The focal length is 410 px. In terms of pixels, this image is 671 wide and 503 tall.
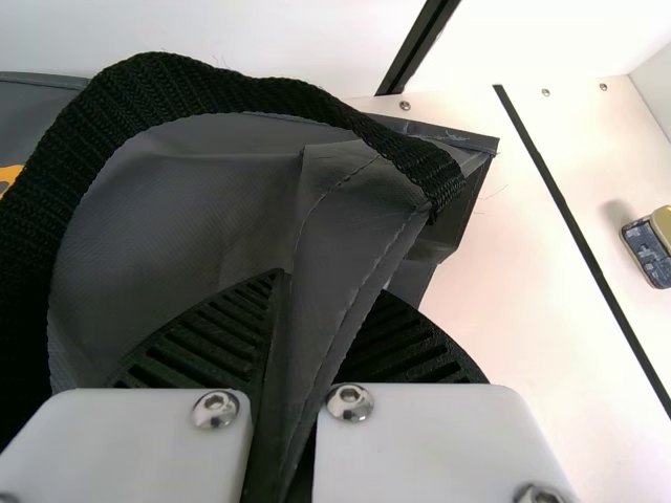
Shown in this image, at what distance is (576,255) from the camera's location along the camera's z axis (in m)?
0.51

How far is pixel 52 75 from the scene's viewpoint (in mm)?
322

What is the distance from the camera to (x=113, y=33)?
30.8cm

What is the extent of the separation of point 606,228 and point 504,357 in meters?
0.26

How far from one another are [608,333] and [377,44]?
426 mm

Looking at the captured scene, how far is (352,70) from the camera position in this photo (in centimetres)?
44.7

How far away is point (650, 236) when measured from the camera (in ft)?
1.68

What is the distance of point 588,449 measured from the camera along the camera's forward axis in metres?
0.42

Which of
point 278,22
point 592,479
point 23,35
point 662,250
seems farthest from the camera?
point 662,250

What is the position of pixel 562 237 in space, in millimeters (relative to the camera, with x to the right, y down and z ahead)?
(287, -10, 514)

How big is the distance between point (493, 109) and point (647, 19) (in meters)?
0.24

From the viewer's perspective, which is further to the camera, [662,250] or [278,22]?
[662,250]

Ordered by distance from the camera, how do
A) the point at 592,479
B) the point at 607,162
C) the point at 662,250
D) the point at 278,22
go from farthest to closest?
the point at 607,162, the point at 662,250, the point at 592,479, the point at 278,22

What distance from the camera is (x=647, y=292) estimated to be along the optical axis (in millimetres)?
527

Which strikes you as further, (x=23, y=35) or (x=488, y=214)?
(x=488, y=214)

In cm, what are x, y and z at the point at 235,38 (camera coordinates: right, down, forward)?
(-8.7, -17.9, 35.1)

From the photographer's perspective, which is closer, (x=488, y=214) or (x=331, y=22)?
(x=331, y=22)

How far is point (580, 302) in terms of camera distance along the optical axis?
0.49 meters

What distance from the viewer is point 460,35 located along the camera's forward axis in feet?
1.48

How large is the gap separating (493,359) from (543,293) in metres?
0.11

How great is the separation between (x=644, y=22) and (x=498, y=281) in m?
0.44

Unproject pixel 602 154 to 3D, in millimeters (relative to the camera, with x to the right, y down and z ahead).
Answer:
(395, -134, 599)

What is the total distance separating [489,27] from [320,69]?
20.1cm
